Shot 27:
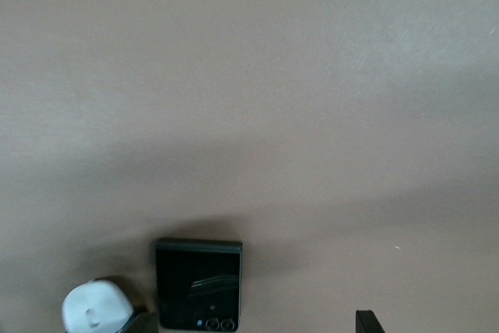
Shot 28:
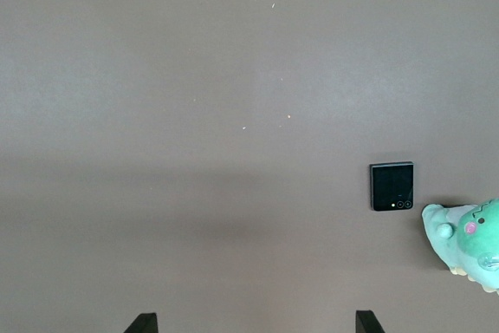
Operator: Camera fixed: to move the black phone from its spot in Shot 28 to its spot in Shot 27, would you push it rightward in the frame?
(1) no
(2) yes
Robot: (1) no
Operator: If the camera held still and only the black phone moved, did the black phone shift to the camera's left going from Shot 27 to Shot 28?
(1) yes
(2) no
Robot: (2) no
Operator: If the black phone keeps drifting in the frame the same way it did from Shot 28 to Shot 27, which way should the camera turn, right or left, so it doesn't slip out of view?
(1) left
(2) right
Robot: (1) left
